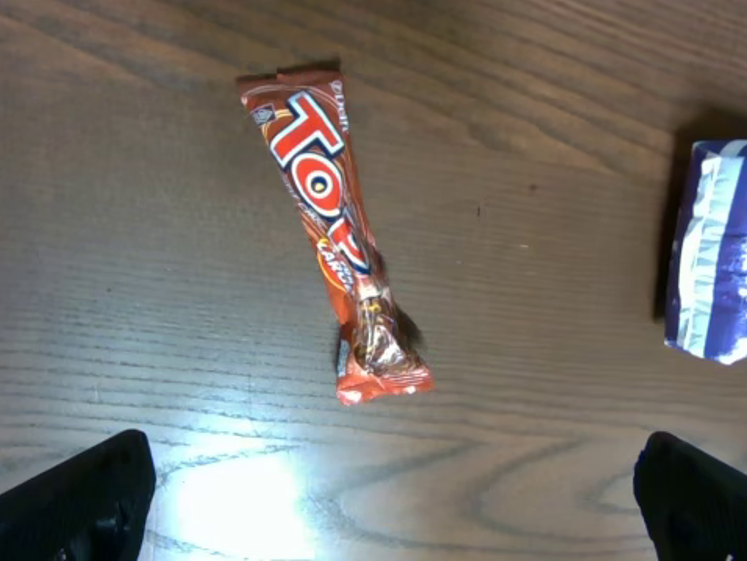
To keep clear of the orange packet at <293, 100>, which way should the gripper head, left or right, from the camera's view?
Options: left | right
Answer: right
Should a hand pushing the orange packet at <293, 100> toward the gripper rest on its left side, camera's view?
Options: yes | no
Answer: yes
